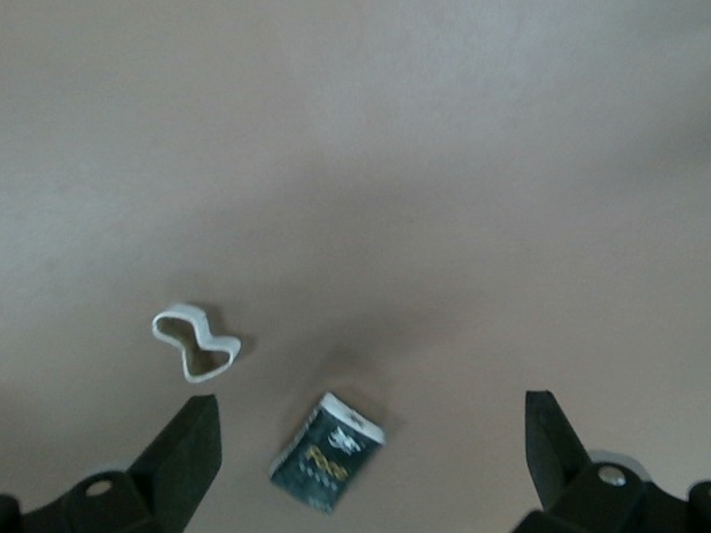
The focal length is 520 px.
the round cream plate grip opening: Round cream plate not found
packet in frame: Yes
